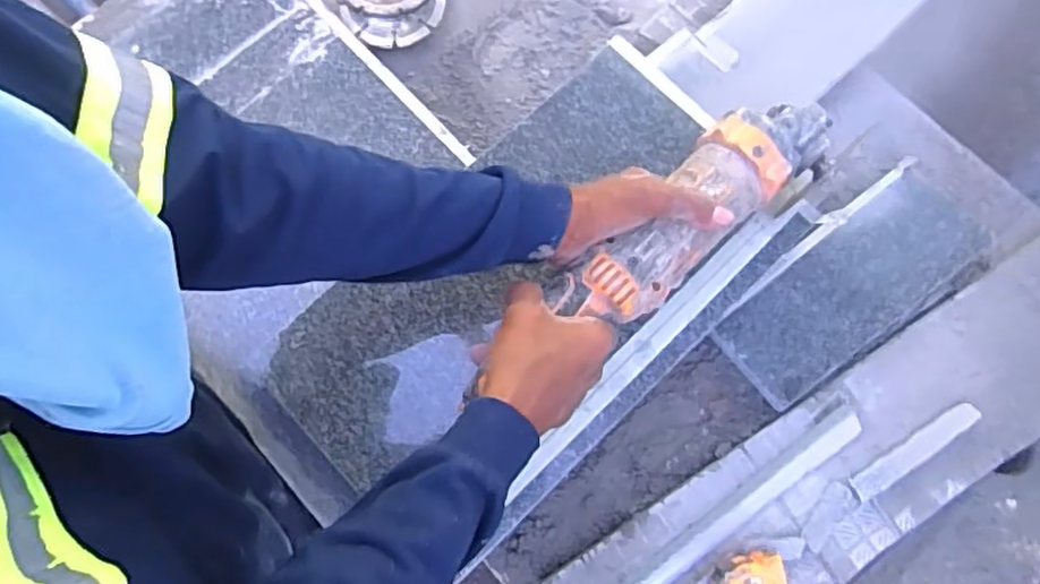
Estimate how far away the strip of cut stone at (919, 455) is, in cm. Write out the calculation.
Opposite edges: (856, 494), (975, 408)
Physical size ≈ 12.3 cm
Size in the image = sqrt((975 - 856)^2 + (494 - 408)^2) = 147 px
Focal length ≈ 680 px
Depth = focal length * physical size / size in the image = 680 * 12.3 / 147 = 56.9 cm
